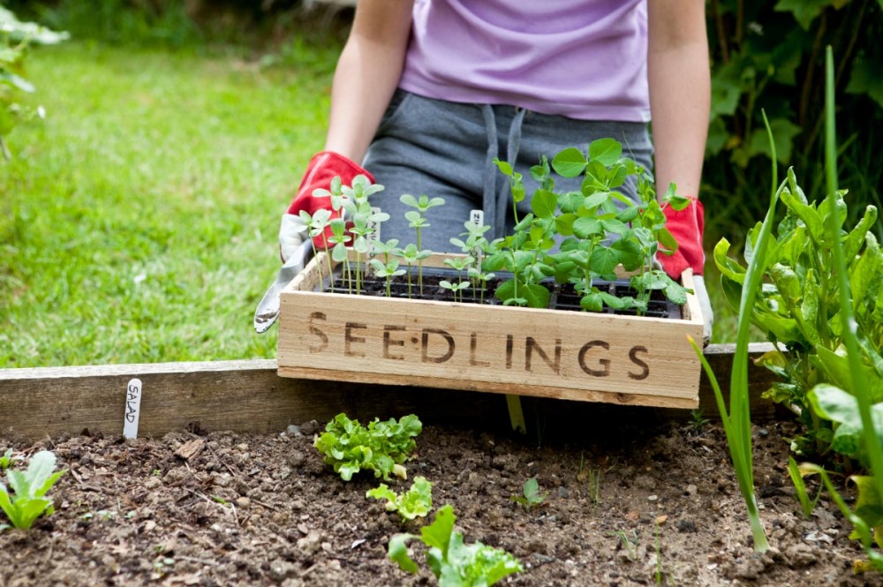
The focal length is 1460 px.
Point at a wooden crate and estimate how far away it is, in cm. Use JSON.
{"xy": [486, 345], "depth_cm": 144.3}
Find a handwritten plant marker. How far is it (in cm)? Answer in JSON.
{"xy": [132, 409], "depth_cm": 151.1}
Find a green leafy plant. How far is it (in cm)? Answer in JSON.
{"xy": [739, 369], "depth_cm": 127.4}
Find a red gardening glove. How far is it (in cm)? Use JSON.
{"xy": [314, 203], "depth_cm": 167.8}
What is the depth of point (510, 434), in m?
1.582
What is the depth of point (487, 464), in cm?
149.9
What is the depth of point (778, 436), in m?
1.590
